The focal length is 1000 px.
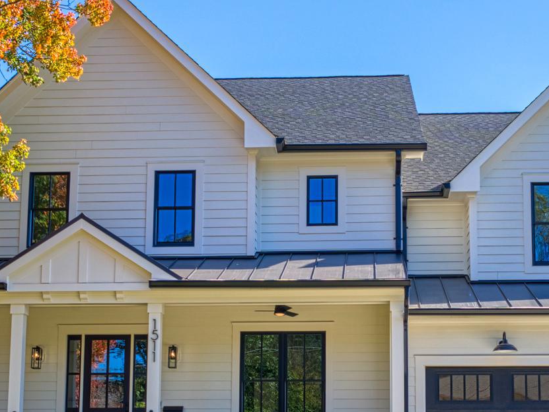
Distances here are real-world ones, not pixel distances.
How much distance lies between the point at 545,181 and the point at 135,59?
761cm

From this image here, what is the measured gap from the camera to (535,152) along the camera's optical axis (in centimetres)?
1773

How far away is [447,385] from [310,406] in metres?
2.36

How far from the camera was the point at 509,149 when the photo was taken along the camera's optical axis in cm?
1773

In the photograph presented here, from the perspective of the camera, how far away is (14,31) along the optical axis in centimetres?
1608

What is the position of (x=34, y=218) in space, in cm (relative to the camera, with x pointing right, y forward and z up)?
(-417, 1805, -23)

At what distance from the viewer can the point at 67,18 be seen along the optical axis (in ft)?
54.5

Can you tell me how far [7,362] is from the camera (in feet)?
57.8

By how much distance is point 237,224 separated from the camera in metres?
17.5

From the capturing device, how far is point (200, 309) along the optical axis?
1735cm

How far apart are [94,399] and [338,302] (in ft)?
15.5

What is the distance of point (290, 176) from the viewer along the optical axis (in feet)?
59.0

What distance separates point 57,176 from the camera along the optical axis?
18.1 metres

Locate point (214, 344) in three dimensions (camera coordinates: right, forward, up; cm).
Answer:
(-101, 1728, -237)

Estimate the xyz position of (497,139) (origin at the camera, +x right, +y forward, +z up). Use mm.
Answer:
(3920, 17395, 1161)

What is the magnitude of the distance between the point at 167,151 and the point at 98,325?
3.24 m

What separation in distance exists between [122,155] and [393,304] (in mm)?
5647

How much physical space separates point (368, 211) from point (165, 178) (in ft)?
11.9
